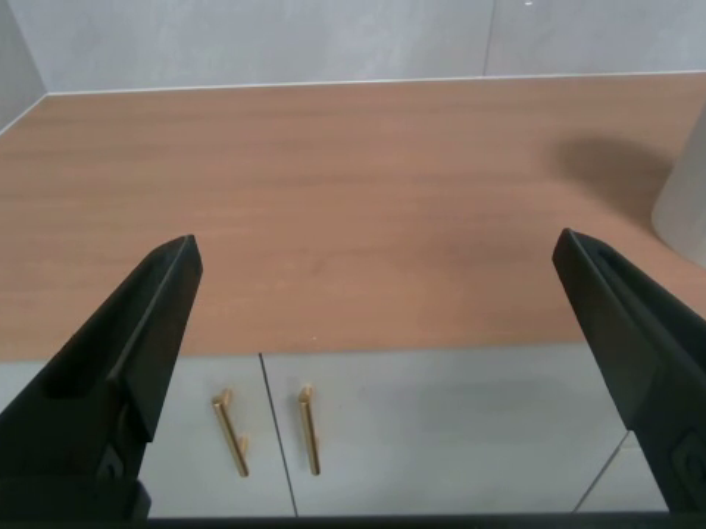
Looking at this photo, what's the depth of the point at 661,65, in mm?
886
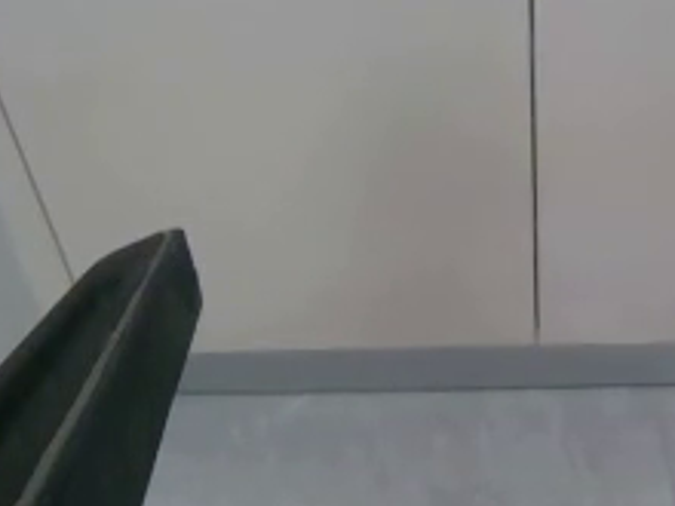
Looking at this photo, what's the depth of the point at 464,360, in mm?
1015
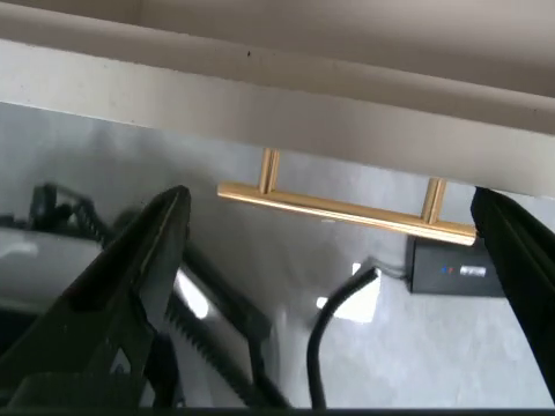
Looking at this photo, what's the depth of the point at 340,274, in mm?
706
